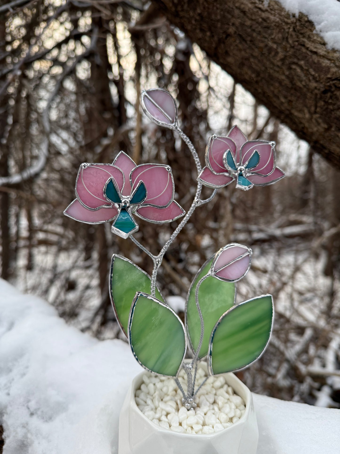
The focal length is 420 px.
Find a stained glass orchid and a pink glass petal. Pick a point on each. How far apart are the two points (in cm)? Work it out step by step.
Stained glass orchid: at (123, 194), depth ≈ 30.2 cm
Pink glass petal: at (89, 214), depth ≈ 30.0 cm
Difference in the image plane ≈ 2.8 cm
Depth difference = 30.2 − 30.0 = 0.2 cm
Straight-line distance = √(difference in the image plane² + depth difference²) = √(2.8² + 0.2²) = 2.8 cm
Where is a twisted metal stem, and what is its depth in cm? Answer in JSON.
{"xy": [159, 261], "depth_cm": 32.3}
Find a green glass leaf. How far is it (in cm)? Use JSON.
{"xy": [208, 305], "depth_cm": 34.6}
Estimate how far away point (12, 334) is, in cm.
39.5
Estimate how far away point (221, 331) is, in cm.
30.3
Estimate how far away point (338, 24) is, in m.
0.358
